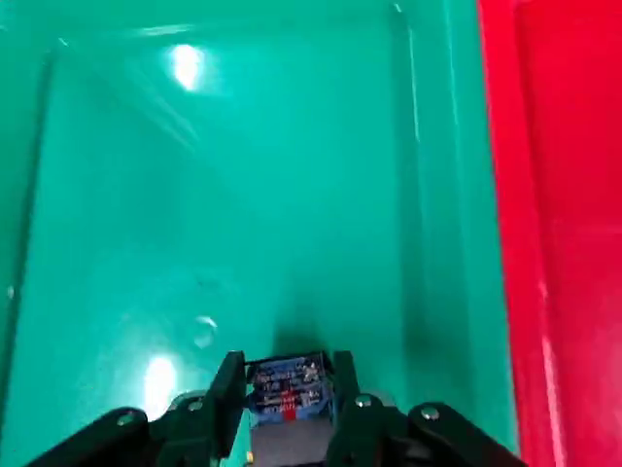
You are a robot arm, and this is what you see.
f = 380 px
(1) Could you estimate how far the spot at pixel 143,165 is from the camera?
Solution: Roughly 20.5 cm from the viewpoint.
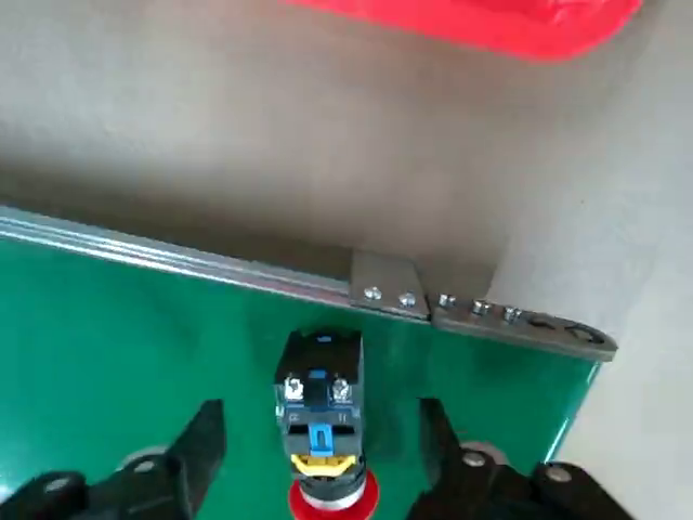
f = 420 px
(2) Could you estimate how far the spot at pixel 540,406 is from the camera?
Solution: Roughly 18.6 cm from the viewpoint.
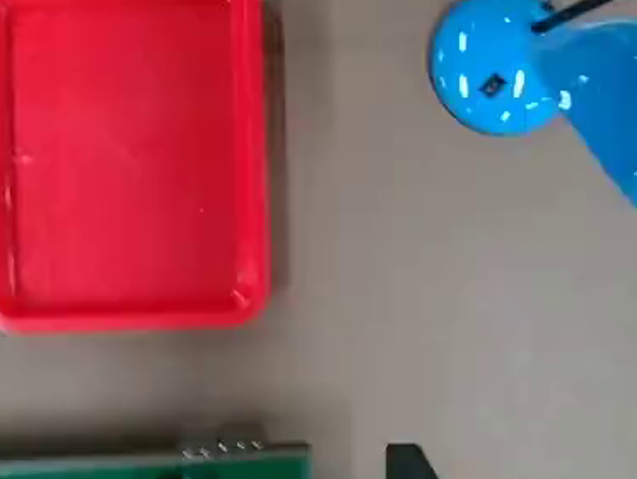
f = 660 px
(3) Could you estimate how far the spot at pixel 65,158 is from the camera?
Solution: Roughly 59.4 cm from the viewpoint.
